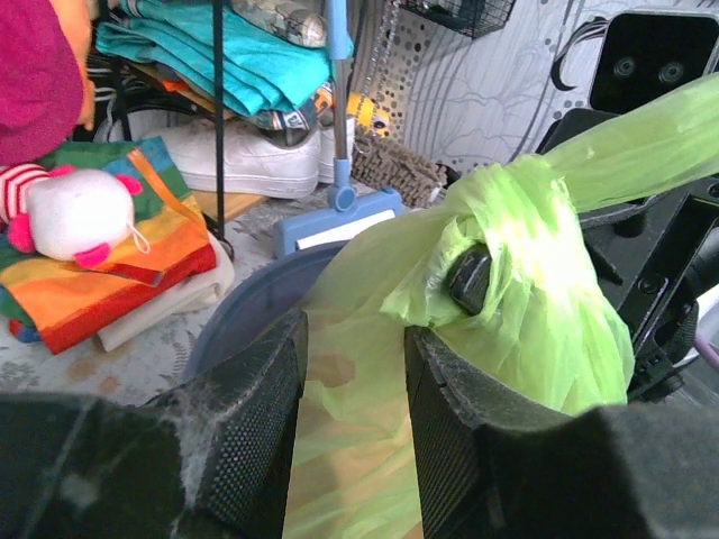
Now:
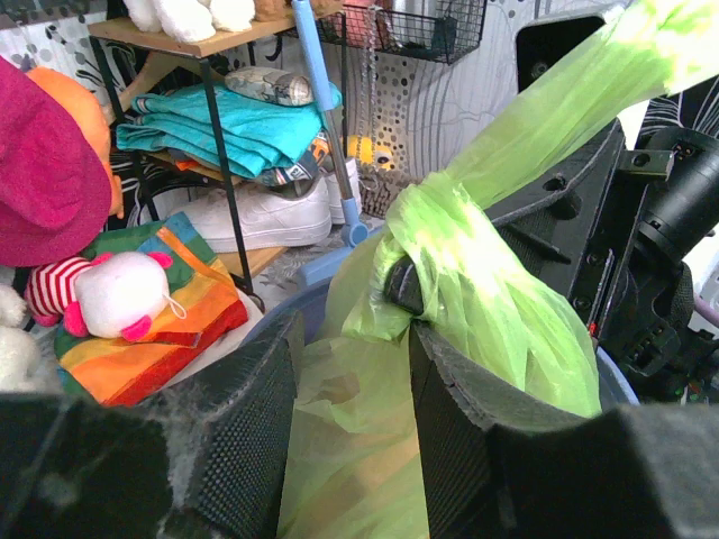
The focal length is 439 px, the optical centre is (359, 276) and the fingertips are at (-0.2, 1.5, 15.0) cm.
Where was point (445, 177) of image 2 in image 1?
[543, 165]
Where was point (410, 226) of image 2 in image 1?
[494, 212]
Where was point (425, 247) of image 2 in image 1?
[506, 242]
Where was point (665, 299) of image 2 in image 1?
[666, 329]
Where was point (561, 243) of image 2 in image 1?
[616, 261]
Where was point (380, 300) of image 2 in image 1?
[437, 289]
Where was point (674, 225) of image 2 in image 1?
[708, 261]
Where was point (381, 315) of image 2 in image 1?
[434, 306]
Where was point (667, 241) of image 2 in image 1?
[697, 276]
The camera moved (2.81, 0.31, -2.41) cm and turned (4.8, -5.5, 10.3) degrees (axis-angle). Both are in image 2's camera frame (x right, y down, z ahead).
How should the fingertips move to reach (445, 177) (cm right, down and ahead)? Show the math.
Same point in image 1: (543, 165)
Lens distortion: small
Without the rotation = (543, 165) rotated by (-4.8, 5.5, -10.3) degrees = (569, 164)
Shift in x = 569 - 445 = 124 px
Pixels from centre = 569 - 359 = 210 px
Depth = (focal length * move right - pixels from centre * move ahead) / shift = (439 * 2.81 - 210 * (-2.41)) / 124 = (1233.59 - (-506.1)) / 124 = 1739.69 / 124 = 14.0 cm
Right of the camera = (x - centre x) * depth / focal length = (445 - 359) * 14.0 / 439 = 2.7 cm
Down from the camera = (y - centre y) * depth / focal length = (177 - 276) * 14.0 / 439 = -3.2 cm
From the fingertips = (right, down, depth) - fingertips = (2.7, -3.2, 14.0) - (-0.2, 1.5, 15.0) = (2.9, -4.7, -1.0) cm
Would closing now pinch that exact spot? no
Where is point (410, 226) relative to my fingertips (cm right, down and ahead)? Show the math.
Same point in image 1: (494, 212)
Lens distortion: small
Without the rotation = (494, 212) rotated by (-4.8, 5.5, -10.3) degrees = (529, 220)
Shift in x = 529 - 410 = 119 px
Pixels from centre = 529 - 359 = 170 px
Depth = (focal length * move right - pixels from centre * move ahead) / shift = (439 * 2.81 - 170 * (-2.41)) / 119 = (1233.59 - (-409.7)) / 119 = 1643.29 / 119 = 13.8 cm
Right of the camera = (x - centre x) * depth / focal length = (410 - 359) * 13.8 / 439 = 1.6 cm
Down from the camera = (y - centre y) * depth / focal length = (226 - 276) * 13.8 / 439 = -1.6 cm
From the fingertips = (right, down, depth) - fingertips = (1.6, -1.6, 13.8) - (-0.2, 1.5, 15.0) = (1.8, -3.1, -1.2) cm
Would closing now pinch that exact spot? no
